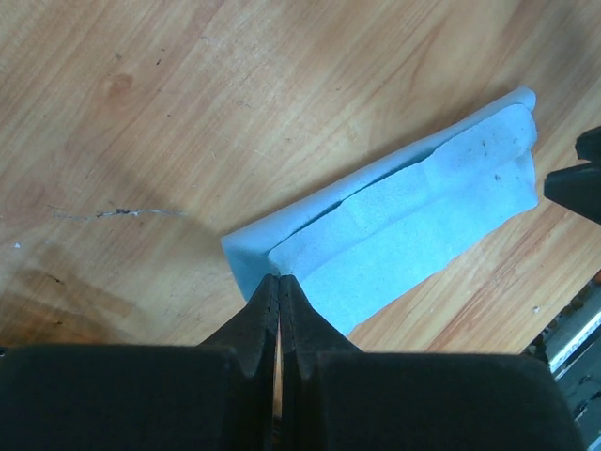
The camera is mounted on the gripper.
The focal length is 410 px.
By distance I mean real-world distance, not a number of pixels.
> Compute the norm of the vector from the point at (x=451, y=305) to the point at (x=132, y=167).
16.9 centimeters
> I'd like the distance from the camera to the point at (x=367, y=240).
17.5 centimeters
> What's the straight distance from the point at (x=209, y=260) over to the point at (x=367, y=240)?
6.7 centimeters
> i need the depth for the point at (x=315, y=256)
16.1 centimeters
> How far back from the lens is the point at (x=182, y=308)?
16.1 centimeters
